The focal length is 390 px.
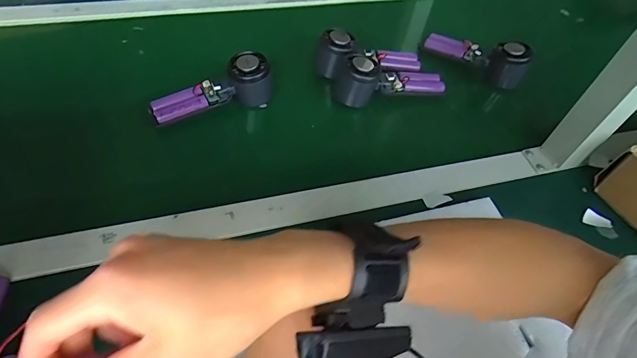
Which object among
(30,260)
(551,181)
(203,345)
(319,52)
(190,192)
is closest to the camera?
(203,345)

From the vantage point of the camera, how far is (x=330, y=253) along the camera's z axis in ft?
0.685

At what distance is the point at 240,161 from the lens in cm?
63.4

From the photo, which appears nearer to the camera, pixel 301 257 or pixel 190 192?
pixel 301 257

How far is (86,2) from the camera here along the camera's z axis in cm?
63.8

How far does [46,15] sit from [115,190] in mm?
296

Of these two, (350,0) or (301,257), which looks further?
(350,0)

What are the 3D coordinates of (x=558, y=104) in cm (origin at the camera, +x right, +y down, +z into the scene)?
(49.6, -15.4, 79.7)

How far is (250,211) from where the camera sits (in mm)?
429

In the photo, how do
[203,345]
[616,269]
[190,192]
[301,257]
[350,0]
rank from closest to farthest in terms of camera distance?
[203,345], [301,257], [616,269], [190,192], [350,0]

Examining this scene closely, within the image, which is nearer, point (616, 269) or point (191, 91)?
point (616, 269)

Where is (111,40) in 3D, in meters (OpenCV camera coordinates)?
(-0.330, -0.220, 0.613)

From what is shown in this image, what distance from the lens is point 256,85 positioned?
50.9 centimetres

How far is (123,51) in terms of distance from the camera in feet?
2.022

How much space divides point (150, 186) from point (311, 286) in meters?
0.501

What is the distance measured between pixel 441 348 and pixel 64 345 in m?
0.285

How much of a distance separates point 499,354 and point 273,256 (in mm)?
259

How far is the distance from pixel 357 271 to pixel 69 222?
0.549m

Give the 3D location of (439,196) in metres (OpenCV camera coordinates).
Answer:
(0.142, 0.021, 0.455)

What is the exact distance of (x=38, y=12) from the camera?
1.992 ft

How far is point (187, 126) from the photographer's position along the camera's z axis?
2.022ft

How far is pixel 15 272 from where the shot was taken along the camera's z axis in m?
0.369

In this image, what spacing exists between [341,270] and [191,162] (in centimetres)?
48.1
